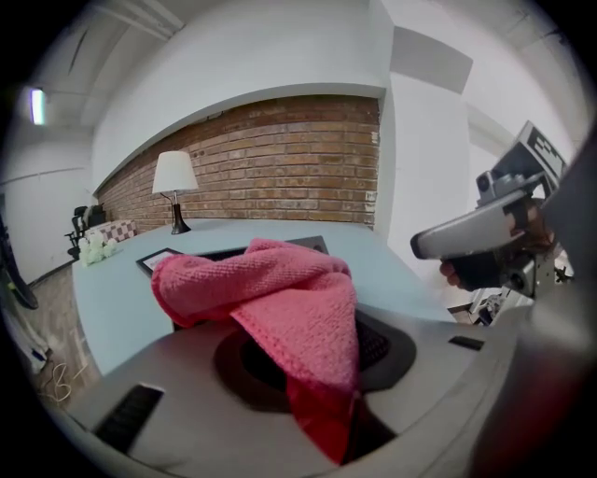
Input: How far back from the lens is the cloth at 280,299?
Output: 7.5 centimeters
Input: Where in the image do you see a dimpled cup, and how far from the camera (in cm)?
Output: I can't answer that: there isn't a dimpled cup in the photo.
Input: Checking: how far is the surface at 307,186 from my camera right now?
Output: 68.6 centimeters
